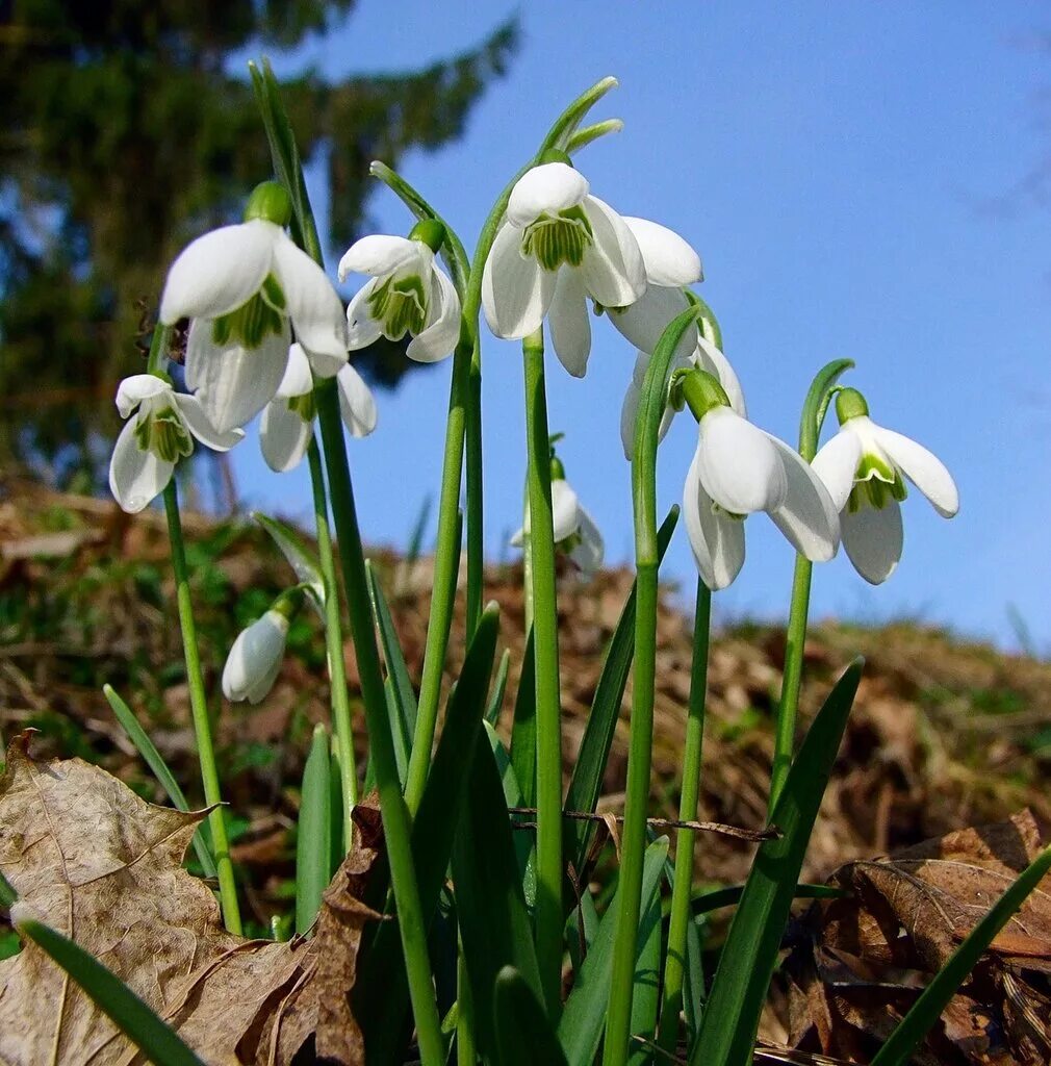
Find the real distance, not the image one, between the white snowdrop petal at pixel (x=711, y=533) and the green flower stem at pixel (x=543, y=686).
~3.0 cm.
Find the real distance, not the image one, between point (x=636, y=811) and point (x=329, y=338).
~6.8 cm.
Find the real distance, not the image one, between point (x=264, y=324) and point (x=450, y=800).
~6.3 cm.
Where along the depth axis is the white snowdrop petal at pixel (x=711, y=533), counting from the camera?
~22.3 cm.
What's the distance to the green flower stem at pixel (x=543, y=686) from the camera position?
~22.0 cm.
Quick one: depth of point (x=450, y=800)?
~20.8 cm.
